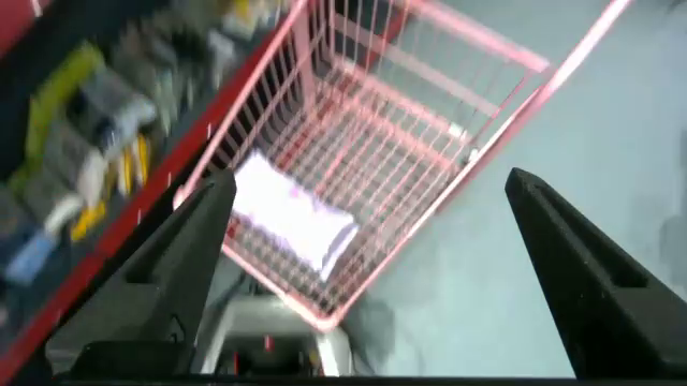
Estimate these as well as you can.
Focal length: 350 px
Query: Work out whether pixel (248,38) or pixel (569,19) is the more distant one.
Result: pixel (569,19)
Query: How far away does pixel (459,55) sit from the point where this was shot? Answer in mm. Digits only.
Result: 1284
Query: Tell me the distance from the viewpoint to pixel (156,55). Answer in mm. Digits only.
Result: 843
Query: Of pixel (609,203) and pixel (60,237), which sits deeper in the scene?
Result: pixel (609,203)
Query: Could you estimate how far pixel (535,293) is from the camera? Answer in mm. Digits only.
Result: 1085
